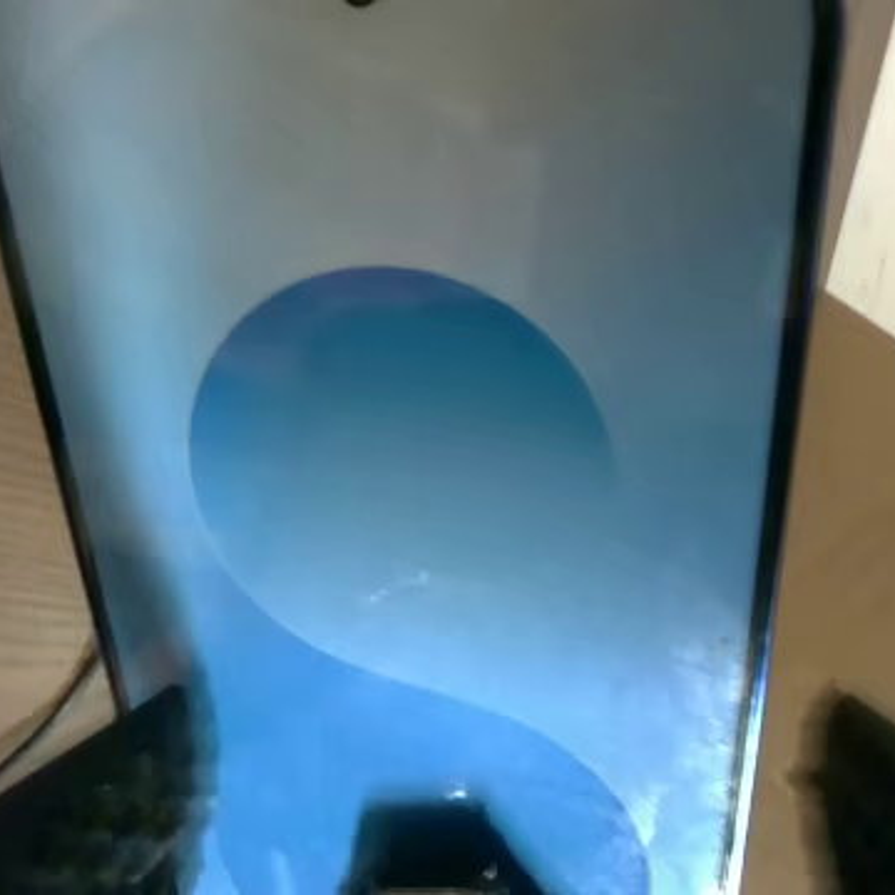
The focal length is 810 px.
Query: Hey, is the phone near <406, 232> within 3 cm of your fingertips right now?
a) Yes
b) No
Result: b
